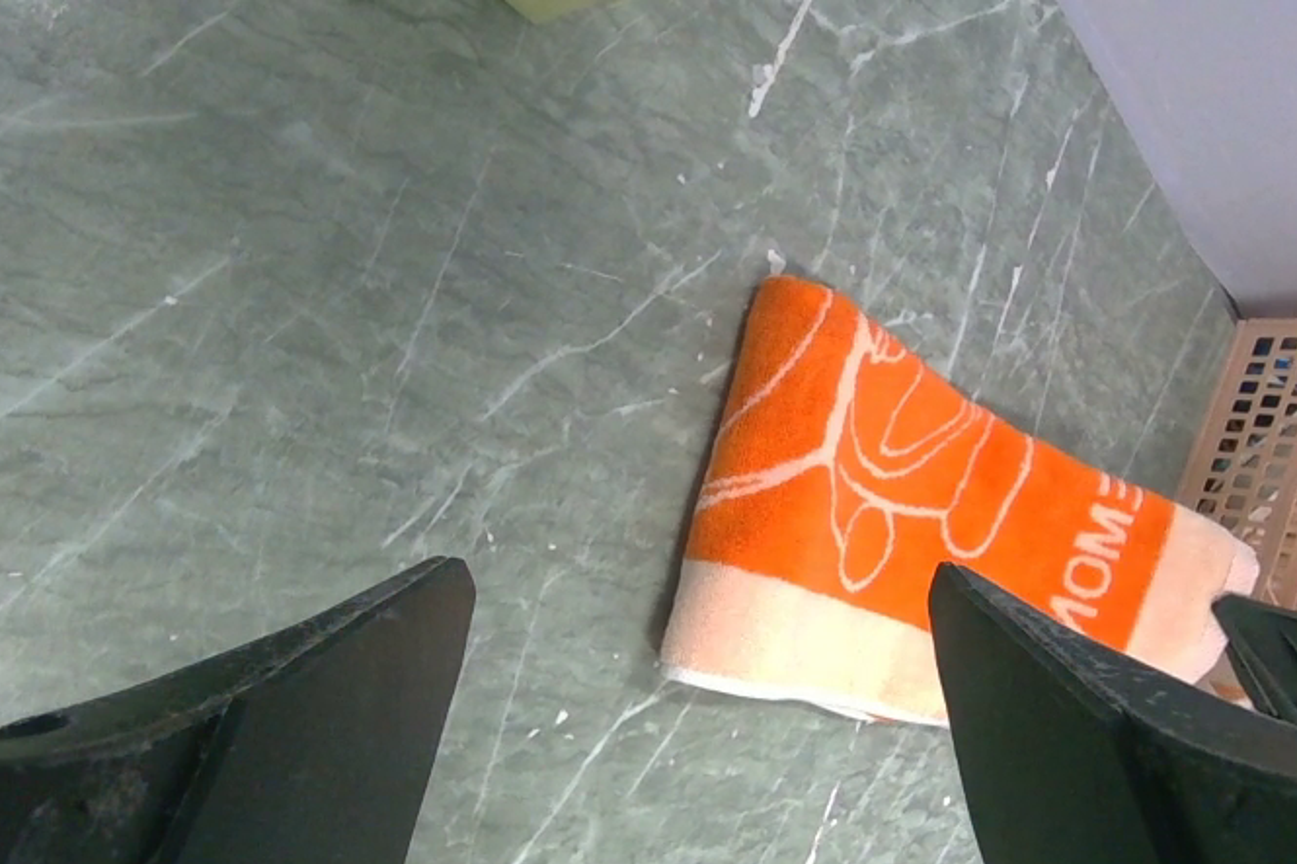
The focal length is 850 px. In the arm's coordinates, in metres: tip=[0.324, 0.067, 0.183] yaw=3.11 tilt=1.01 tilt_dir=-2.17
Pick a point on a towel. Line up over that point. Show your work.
Towel: pixel (874, 482)
Where the gripper would land: (374, 483)
Offset right in the image ≈ 0.222 m
Offset up in the image ≈ -0.010 m
Image right, in the arm's axes = (cos(yaw), sin(yaw)) = (cos(3.11), sin(3.11)) = (-1.000, 0.032)
Image up, in the arm's axes = (-sin(yaw), cos(yaw)) = (-0.032, -1.000)
Move = offset right × image right + offset up × image up = 0.222 × (-1.000, 0.032) + (-0.010) × (-0.032, -1.000) = (-0.222, 0.017) m
Goal = tip + move = (0.324, 0.067) + (-0.222, 0.017) = (0.102, 0.084) m
Length of the move = √((-0.222)² + 0.017²) = 0.223 m
Lined up before moving (within 0.02 m)? 0.223 ≥ 0.02, so no
